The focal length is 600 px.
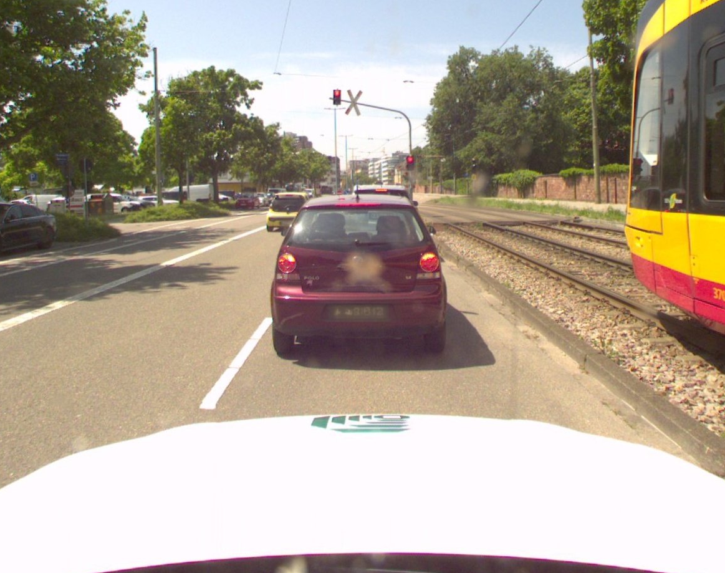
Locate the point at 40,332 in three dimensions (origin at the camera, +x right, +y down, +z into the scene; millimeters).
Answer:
(-3517, 467, 6699)

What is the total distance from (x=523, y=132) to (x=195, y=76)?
35437 millimetres

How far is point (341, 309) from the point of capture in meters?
5.24

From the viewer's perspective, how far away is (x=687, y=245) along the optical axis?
16.5ft

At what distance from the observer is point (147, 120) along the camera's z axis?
3883 cm

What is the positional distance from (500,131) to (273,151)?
26.9 meters

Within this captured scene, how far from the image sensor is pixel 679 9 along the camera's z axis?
4849 mm

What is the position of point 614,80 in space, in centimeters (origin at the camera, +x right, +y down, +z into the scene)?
(290, -235, 673)

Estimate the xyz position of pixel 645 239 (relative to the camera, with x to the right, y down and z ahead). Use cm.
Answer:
(269, -46, 581)

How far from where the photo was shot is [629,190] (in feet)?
20.1

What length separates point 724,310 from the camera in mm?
4709

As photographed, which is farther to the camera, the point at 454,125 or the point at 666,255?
the point at 454,125

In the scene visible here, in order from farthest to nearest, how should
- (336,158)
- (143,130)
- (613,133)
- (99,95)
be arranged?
(336,158) > (143,130) > (99,95) > (613,133)

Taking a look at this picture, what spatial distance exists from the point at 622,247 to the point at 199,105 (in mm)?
48274

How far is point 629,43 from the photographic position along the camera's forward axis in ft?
19.8

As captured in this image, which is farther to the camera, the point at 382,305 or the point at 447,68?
the point at 447,68

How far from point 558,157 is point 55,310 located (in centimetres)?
6831

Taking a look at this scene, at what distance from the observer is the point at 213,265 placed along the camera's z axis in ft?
40.7

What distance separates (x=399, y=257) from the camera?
17.8ft

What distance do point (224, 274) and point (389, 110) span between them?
66.8 ft

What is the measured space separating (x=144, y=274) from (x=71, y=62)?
1755 centimetres

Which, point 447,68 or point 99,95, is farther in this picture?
point 447,68

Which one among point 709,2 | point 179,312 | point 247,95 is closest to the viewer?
point 709,2
